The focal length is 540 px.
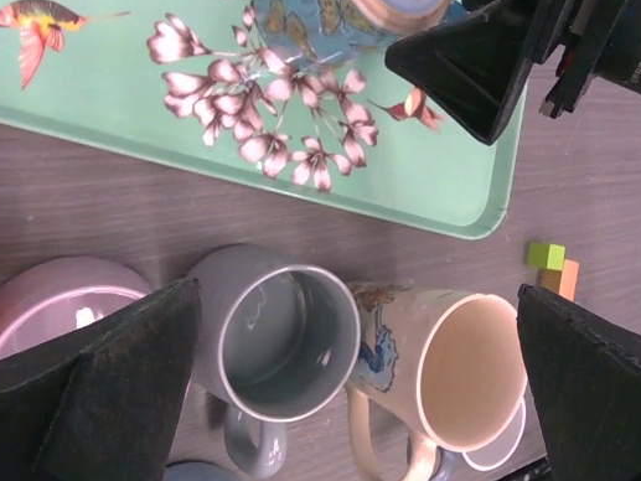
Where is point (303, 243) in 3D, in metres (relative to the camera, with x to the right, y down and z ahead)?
(-0.012, 0.002, 0.403)

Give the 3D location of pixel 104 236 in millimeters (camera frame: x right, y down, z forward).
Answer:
(-130, -3, 338)

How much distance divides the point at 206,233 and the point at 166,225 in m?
0.027

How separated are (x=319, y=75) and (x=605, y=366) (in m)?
0.341

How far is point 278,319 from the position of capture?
39.6 cm

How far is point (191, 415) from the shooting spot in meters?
0.371

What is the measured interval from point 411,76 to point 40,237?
0.753 ft

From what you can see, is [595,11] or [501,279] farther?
[501,279]

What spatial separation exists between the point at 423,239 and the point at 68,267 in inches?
10.84

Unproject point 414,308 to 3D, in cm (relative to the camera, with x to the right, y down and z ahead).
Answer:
(5.6, 4.0, 31.5)

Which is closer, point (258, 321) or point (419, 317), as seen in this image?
point (419, 317)

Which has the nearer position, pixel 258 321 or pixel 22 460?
pixel 22 460

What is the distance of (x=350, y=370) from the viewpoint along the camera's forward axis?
1.068 ft

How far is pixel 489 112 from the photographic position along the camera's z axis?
0.854 feet

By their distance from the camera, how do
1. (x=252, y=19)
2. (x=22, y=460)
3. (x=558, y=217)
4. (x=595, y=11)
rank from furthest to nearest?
(x=558, y=217)
(x=252, y=19)
(x=595, y=11)
(x=22, y=460)

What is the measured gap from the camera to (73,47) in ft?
1.050

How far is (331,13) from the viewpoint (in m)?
0.299

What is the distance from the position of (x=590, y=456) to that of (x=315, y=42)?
0.295 metres

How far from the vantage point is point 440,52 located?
260 mm

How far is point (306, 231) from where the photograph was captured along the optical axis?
40.4 cm

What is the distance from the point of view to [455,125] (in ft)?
1.518

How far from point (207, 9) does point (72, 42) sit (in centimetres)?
8.6

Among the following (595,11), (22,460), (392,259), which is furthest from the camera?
(392,259)
